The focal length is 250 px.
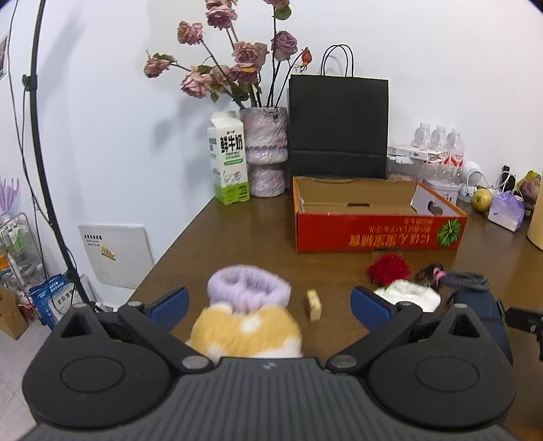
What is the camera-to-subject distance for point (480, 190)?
0.55 meters

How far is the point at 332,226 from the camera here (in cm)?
39.4

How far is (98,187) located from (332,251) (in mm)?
957

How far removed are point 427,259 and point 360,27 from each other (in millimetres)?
668

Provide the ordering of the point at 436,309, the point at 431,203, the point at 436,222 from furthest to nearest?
the point at 431,203 → the point at 436,222 → the point at 436,309

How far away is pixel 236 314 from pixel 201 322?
1.37 inches

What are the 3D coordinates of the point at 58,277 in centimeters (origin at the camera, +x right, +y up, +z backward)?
(-118.4, -29.2, -103.1)

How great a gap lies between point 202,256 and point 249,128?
35.3 centimetres

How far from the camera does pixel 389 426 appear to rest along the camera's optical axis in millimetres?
35

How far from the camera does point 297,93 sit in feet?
1.87

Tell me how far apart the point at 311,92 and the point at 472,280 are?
539mm

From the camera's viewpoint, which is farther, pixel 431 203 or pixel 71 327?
pixel 431 203

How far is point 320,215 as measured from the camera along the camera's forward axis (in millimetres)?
387

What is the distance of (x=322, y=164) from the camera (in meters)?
0.63

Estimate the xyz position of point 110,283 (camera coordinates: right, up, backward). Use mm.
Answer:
(-811, -294, -1082)

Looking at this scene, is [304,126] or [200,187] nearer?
[304,126]

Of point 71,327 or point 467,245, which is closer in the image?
point 71,327

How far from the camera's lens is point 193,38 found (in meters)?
0.46

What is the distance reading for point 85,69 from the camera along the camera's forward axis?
65.8 centimetres

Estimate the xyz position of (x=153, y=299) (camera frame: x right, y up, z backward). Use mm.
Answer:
(-165, -104, -321)

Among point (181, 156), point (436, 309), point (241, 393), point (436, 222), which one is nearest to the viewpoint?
point (241, 393)

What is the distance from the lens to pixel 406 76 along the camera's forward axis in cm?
58.7

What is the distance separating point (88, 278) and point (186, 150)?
0.97 metres
